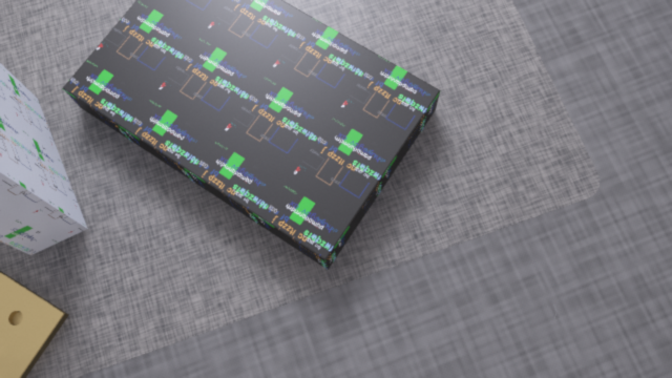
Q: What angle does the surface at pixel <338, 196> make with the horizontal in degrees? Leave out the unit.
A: 0
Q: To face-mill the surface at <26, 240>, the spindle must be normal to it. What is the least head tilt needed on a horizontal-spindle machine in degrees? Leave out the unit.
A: 0
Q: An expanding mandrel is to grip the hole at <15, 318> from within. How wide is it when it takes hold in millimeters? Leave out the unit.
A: 10
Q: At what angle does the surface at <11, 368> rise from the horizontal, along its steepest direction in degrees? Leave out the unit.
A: 0
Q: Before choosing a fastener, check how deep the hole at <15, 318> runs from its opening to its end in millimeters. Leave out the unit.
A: 6
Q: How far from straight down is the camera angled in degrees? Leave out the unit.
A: 18
